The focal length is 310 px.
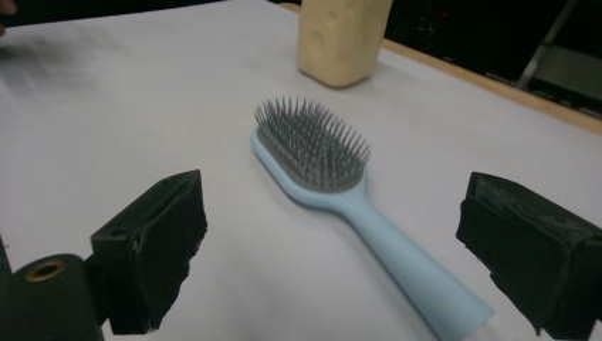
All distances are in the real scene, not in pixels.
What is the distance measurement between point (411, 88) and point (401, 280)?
0.285 m

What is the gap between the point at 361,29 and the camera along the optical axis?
1.095 ft

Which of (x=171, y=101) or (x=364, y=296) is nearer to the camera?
(x=364, y=296)

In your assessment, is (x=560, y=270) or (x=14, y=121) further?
(x=14, y=121)

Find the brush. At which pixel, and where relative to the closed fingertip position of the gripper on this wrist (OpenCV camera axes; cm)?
(320, 152), offset (0.6, -2.0, 12.6)

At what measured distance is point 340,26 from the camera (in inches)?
12.73

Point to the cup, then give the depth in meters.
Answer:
[342,39], 0.332 meters

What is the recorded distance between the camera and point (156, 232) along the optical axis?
67mm

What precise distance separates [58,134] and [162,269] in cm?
27.8

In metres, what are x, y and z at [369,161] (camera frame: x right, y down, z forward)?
(0.063, -0.008, 0.279)

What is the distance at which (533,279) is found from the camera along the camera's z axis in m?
0.067

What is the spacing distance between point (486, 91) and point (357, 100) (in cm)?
18.8

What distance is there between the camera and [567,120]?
14.31 inches

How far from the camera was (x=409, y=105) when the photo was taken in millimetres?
361

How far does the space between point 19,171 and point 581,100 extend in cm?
190.0

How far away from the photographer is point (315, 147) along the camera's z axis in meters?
0.243

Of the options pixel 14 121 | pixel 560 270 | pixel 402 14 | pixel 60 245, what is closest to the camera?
pixel 560 270

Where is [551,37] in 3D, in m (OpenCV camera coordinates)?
(1.115, -0.588, 1.361)

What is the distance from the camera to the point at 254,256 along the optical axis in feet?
0.648
